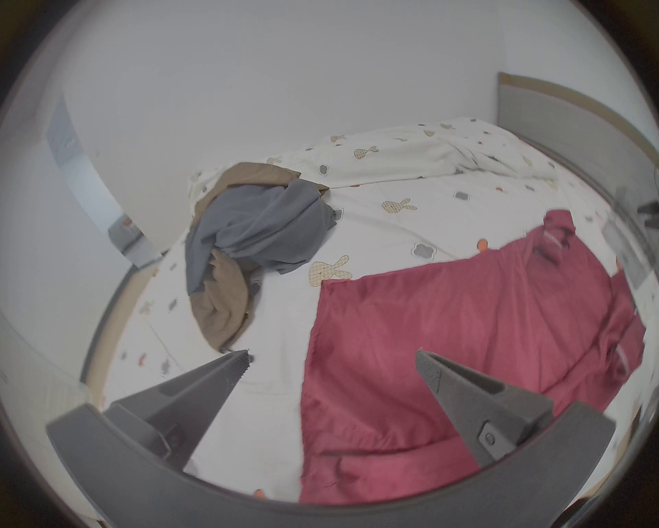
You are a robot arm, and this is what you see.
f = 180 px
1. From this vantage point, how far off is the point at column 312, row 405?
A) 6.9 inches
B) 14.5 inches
A) 6.9 inches
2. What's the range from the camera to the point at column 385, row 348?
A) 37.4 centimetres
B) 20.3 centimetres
B) 20.3 centimetres
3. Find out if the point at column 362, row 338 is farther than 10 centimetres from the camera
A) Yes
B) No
A) Yes
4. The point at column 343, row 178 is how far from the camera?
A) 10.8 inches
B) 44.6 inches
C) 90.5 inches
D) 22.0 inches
D) 22.0 inches
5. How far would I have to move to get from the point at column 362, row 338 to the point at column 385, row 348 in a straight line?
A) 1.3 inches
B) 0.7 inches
A) 1.3 inches
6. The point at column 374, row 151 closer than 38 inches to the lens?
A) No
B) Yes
B) Yes
